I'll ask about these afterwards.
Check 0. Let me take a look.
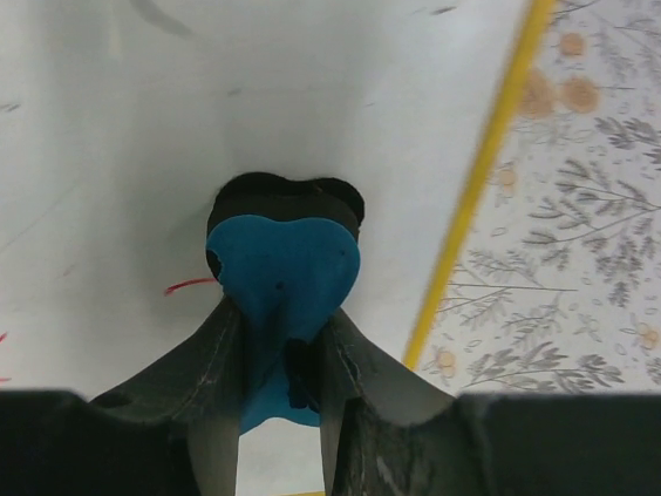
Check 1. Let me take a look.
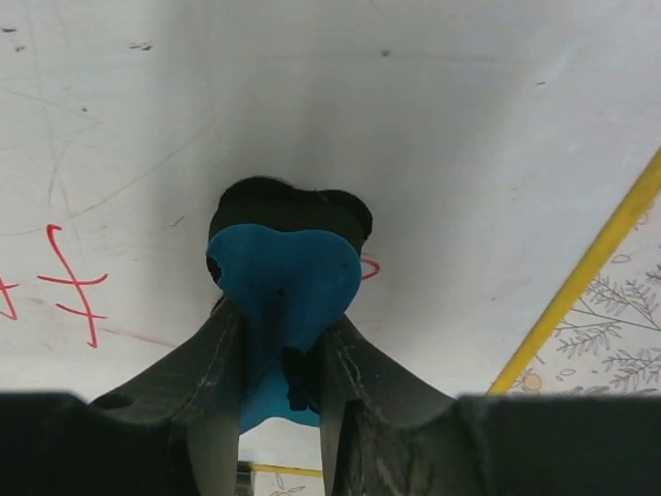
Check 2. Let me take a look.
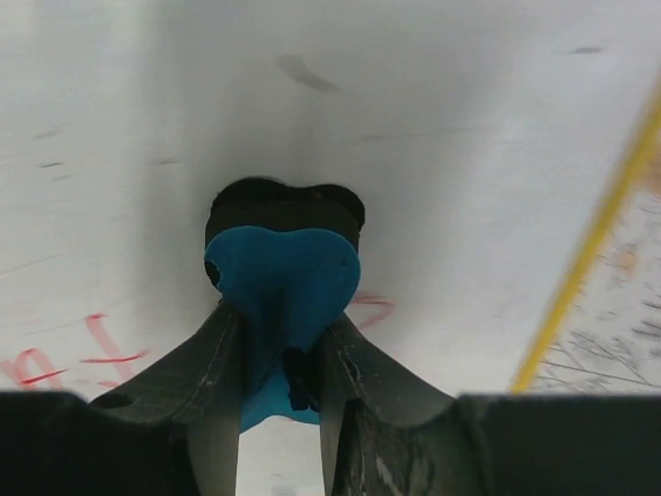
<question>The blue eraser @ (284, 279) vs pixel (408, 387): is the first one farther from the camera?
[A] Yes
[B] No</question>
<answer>A</answer>
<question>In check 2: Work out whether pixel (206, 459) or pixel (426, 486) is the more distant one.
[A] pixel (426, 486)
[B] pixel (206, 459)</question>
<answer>B</answer>
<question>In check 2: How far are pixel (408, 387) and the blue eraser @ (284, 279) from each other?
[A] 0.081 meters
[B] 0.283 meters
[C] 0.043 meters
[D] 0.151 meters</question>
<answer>C</answer>
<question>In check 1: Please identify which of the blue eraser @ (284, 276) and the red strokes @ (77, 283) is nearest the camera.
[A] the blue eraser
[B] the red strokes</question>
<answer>A</answer>
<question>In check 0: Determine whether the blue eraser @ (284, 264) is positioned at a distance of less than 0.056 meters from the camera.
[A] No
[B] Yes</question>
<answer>A</answer>
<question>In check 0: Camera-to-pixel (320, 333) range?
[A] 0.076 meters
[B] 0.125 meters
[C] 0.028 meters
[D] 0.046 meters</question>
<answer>B</answer>
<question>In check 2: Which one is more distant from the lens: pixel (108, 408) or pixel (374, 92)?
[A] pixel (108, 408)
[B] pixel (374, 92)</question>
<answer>B</answer>
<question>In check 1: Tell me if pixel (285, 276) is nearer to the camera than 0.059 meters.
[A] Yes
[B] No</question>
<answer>B</answer>
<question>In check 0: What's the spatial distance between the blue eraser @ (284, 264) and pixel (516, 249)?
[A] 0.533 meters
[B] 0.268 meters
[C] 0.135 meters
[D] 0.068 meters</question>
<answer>B</answer>
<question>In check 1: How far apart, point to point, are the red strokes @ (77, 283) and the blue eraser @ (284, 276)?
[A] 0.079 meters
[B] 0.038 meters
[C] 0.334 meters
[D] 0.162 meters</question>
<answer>A</answer>
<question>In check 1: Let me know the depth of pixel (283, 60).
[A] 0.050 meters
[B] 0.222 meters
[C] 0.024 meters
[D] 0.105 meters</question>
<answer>D</answer>
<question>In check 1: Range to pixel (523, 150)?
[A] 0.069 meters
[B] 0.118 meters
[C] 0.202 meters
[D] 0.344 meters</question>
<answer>B</answer>
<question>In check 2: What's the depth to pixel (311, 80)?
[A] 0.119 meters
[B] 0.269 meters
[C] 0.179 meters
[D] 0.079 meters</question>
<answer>A</answer>
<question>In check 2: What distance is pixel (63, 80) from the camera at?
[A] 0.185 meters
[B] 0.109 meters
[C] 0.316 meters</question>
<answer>B</answer>
